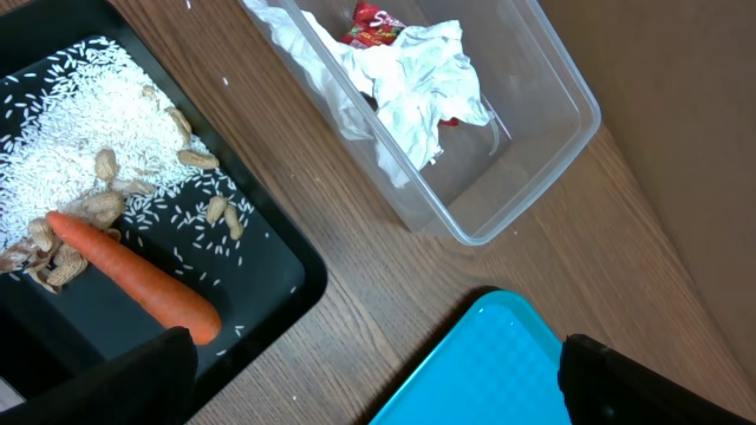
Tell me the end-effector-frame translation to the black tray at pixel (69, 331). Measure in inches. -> Left: 8.5 inches, then down: 4.6 inches, then forward: 5.1 inches.
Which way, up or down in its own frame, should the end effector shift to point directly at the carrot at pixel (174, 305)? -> Down.
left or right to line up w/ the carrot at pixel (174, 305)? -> Left.
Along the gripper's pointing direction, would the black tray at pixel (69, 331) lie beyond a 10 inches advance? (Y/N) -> N.
